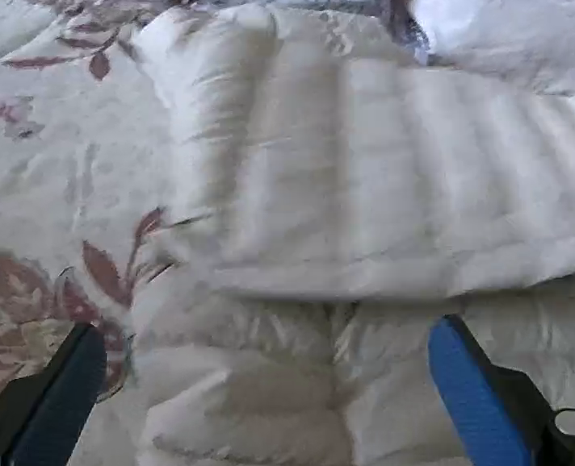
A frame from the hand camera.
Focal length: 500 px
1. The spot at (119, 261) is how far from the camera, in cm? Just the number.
20.6
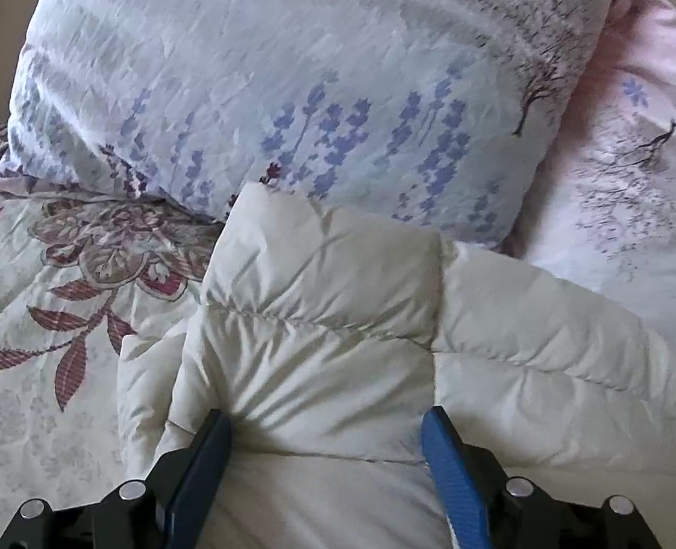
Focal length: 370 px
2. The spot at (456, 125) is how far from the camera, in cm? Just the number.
18.4
